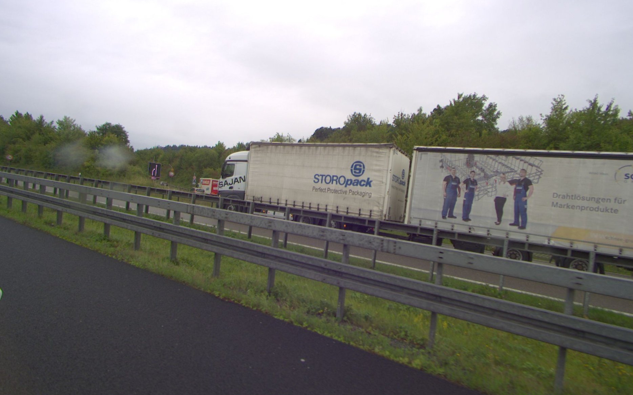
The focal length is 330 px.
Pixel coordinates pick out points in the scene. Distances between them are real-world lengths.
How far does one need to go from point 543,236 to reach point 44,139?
242 ft

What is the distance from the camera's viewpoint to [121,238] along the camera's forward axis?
28.8ft

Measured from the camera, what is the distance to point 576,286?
336 centimetres

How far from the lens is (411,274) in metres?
7.68

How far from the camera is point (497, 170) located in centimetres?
1184

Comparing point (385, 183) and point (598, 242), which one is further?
point (385, 183)

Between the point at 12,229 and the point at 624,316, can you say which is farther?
the point at 12,229

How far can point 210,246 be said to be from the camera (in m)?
5.75

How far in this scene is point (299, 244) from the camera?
10.5 metres

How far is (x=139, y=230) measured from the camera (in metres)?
6.86

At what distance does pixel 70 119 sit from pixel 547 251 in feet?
304

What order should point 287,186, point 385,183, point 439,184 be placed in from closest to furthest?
point 439,184, point 385,183, point 287,186

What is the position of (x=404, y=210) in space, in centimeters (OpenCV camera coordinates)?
(366, 54, 1394)

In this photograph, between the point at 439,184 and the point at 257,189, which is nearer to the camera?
the point at 439,184

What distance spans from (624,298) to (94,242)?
889 cm

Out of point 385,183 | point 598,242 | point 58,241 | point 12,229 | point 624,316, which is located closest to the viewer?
point 624,316

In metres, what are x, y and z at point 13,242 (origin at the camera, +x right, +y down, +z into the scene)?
(-5.94, 0.86, 6.52)

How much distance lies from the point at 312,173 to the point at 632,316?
11833 millimetres

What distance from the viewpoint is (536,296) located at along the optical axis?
675cm

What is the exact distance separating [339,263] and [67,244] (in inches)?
235

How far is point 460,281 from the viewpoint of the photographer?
7466mm

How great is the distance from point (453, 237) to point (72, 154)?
51887 mm

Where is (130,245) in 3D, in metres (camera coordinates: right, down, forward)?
(-4.50, 1.11, 8.08)
